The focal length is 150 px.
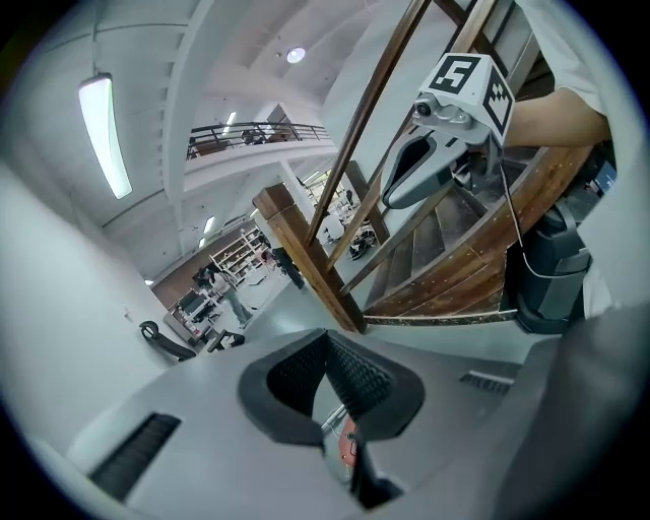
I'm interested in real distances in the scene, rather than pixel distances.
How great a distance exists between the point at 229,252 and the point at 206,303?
2192 millimetres

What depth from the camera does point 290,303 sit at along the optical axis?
237.2 cm

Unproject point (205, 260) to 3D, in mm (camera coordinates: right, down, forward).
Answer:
(-4705, 158, 5168)

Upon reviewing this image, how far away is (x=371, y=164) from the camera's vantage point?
1687mm

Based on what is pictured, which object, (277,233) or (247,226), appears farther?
(247,226)

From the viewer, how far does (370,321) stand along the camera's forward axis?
1253 millimetres

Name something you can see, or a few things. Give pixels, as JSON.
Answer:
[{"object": "red vacuum cleaner", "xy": [347, 453]}]

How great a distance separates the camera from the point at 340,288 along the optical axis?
107.7 cm

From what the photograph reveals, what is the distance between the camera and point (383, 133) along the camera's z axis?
1.390 m

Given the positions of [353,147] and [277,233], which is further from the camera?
[277,233]

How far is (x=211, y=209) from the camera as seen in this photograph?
11.787ft

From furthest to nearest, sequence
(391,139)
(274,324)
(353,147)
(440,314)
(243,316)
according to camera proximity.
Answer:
(243,316) → (274,324) → (391,139) → (440,314) → (353,147)

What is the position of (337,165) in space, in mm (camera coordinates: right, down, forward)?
(52, -369, 561)

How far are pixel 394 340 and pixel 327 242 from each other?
3.105 metres

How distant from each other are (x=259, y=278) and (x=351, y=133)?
18.303ft

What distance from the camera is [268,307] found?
267.6cm

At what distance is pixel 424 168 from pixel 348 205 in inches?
173.29

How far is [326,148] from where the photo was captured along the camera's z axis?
4698 mm
